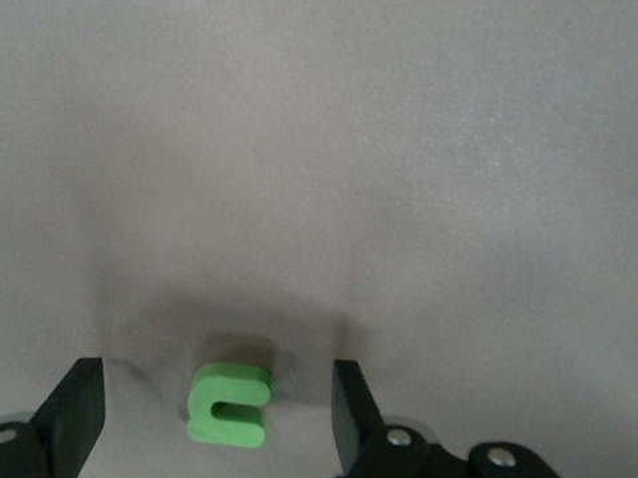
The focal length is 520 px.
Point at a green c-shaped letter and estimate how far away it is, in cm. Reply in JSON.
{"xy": [228, 404], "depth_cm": 15.6}
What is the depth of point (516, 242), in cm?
14.5
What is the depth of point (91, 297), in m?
0.152
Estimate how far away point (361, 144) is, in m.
0.140
